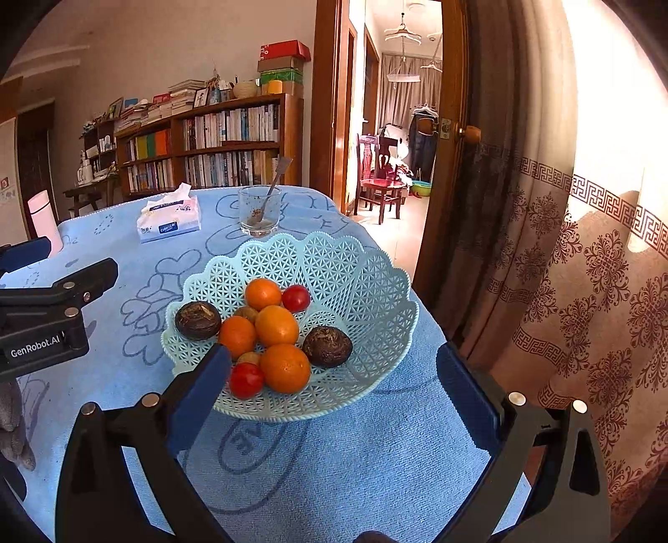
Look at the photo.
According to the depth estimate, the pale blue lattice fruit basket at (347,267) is 11 in from the camera.
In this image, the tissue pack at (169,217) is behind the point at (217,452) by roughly 10 in.
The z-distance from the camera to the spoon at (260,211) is 15 in.
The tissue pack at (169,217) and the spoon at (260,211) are 7 in apart.
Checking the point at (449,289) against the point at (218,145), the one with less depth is the point at (449,289).
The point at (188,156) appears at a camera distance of 53 in.
